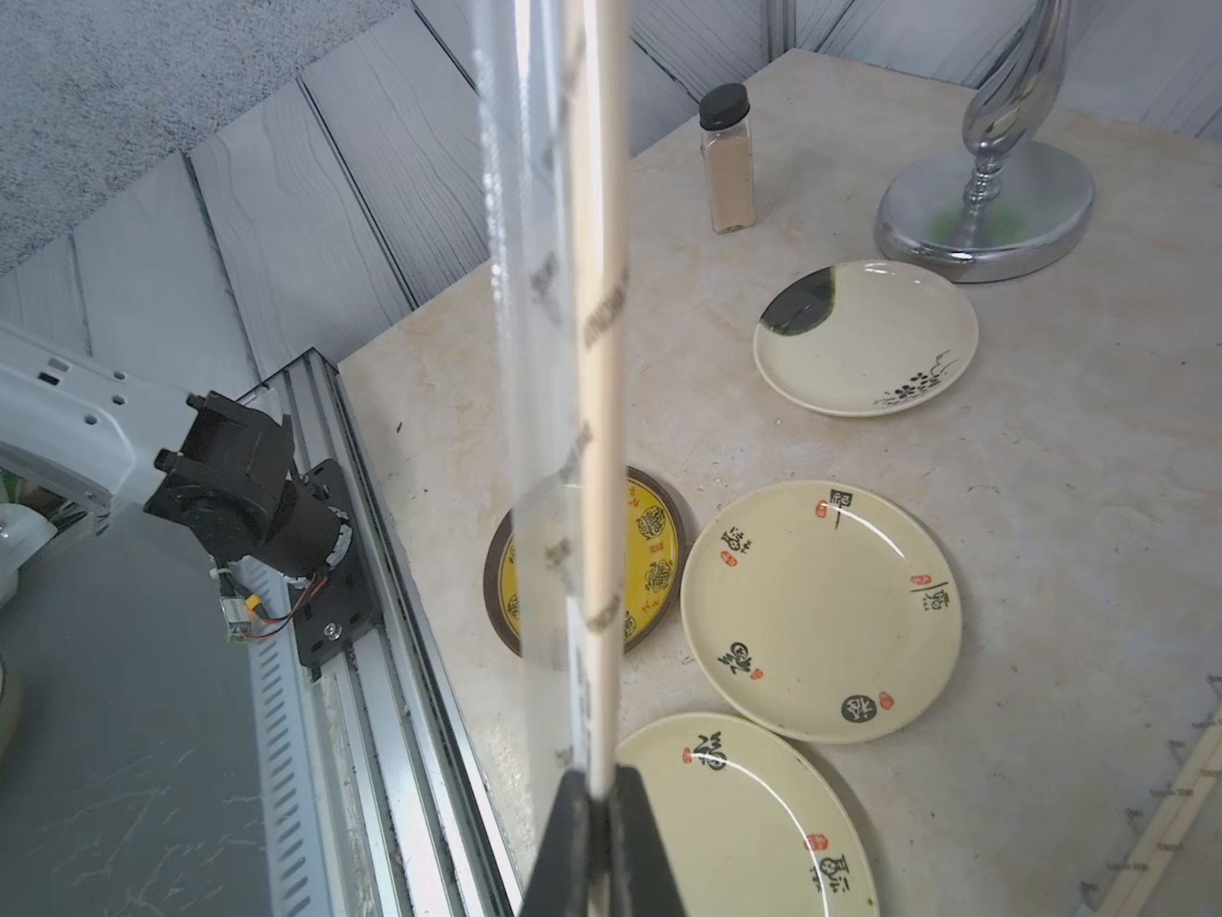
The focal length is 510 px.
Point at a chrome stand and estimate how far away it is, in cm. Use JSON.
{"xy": [982, 212], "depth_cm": 40.0}
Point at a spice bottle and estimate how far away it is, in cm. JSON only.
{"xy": [722, 106], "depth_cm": 43.8}
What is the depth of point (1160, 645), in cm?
25.4
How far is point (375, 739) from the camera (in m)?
0.355
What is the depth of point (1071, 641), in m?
0.265
